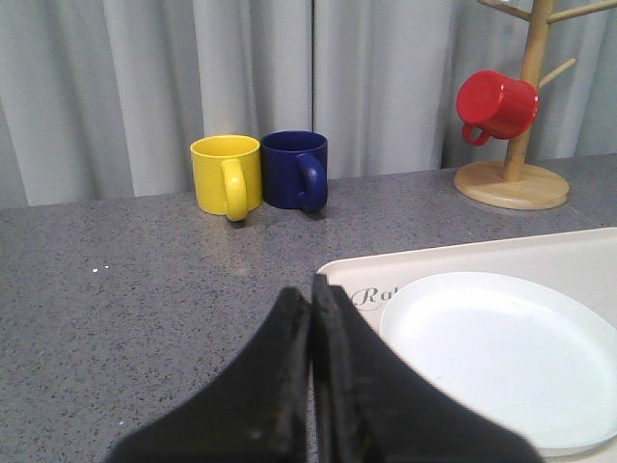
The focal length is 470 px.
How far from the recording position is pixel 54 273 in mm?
497

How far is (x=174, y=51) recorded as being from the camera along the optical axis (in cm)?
62.6

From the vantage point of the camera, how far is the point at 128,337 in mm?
407

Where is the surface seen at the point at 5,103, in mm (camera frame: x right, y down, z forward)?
(-372, -130, 583)

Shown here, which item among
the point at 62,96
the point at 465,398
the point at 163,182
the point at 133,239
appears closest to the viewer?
the point at 465,398

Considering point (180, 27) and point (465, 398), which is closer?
point (465, 398)

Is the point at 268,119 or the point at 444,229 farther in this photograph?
the point at 268,119

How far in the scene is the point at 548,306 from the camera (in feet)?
1.346

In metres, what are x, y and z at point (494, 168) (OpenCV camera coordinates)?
(0.273, -0.062, 0.703)

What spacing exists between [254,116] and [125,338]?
37.1 centimetres

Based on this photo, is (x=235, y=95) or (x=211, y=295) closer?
(x=211, y=295)

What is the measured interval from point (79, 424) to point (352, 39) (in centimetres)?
53.3

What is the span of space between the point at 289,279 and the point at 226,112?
0.275 metres

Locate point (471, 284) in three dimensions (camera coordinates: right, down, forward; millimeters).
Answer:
(151, 69, 440)

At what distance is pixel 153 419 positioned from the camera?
1.080 feet

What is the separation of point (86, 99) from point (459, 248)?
0.513m

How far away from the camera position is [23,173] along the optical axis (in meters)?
0.625

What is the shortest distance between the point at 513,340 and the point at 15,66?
61.6 cm

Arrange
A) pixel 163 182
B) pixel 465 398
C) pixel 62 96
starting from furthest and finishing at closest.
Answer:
1. pixel 163 182
2. pixel 62 96
3. pixel 465 398

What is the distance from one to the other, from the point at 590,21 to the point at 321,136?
42.0 centimetres

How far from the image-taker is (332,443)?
85 millimetres

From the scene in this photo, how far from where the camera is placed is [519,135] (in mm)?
581

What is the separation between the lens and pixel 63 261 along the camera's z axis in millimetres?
516
